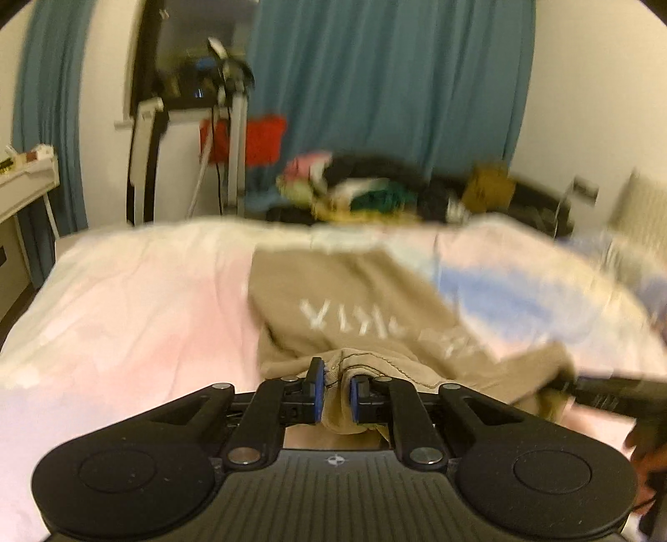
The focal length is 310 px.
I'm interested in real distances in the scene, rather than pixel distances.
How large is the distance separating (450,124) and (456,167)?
290 mm

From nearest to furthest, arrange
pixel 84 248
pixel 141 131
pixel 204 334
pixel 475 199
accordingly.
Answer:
pixel 204 334
pixel 84 248
pixel 141 131
pixel 475 199

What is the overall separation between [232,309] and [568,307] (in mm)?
554

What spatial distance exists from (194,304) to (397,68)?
1708 mm

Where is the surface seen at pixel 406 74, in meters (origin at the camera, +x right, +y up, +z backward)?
(0.381, 1.217, -1.410)

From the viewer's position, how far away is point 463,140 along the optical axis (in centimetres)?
168.6

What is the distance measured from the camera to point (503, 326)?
384mm

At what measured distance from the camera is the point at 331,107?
56.81 inches

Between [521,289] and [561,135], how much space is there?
1.72 metres

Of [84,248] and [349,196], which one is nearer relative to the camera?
[84,248]

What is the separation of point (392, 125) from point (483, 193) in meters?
0.65

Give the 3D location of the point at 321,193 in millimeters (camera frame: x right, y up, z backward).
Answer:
(-77, 436, -1339)

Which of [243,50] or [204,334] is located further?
[243,50]

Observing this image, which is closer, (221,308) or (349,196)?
(221,308)

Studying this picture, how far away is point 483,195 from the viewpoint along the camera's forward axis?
1.60m

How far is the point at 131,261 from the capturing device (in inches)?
13.75

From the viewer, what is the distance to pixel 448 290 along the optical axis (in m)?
0.44

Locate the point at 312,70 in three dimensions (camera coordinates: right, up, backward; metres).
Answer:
(-0.130, 1.127, -1.291)

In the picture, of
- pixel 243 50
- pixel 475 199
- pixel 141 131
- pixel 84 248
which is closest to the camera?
pixel 84 248

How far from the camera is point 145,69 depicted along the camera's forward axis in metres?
1.18

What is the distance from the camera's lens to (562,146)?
141.7 centimetres

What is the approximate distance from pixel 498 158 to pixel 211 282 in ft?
6.94

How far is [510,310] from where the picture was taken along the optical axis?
425 millimetres
